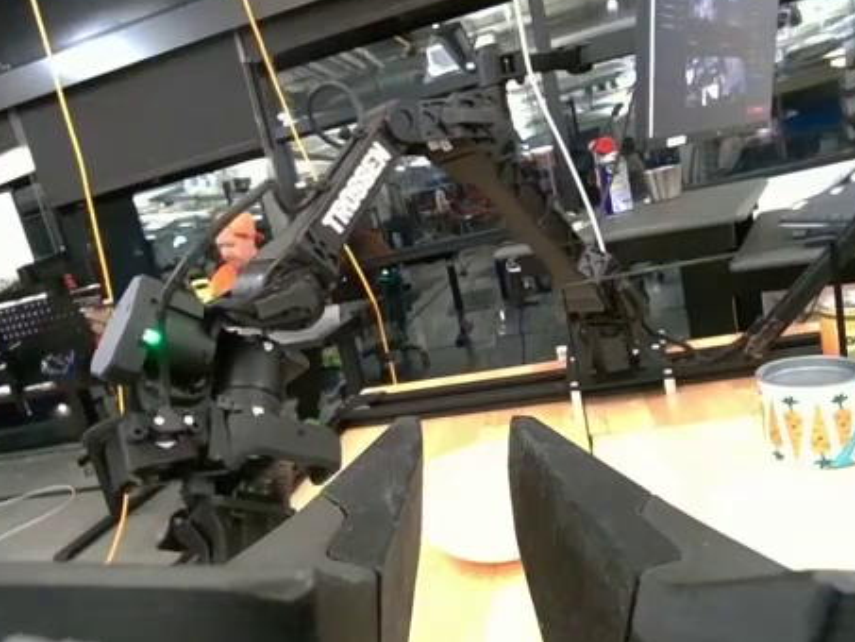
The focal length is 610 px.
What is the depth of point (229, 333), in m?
0.463
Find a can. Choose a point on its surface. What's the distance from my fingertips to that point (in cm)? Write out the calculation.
Where the fingertips would meet: at (462, 440), depth ≈ 11.0 cm
Can: at (812, 386), depth ≈ 39.0 cm
Ahead = object depth - fingertip depth = 39.0 - 11.0 = 28.0 cm
Right of the fingertips ≈ 25.2 cm
Down from the fingertips ≈ 1.5 cm
Distance = √(ahead² + right² + down²) = √(28.0² + 25.2² + 1.5²) = 37.7 cm
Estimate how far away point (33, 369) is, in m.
2.209
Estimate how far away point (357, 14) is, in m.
3.303
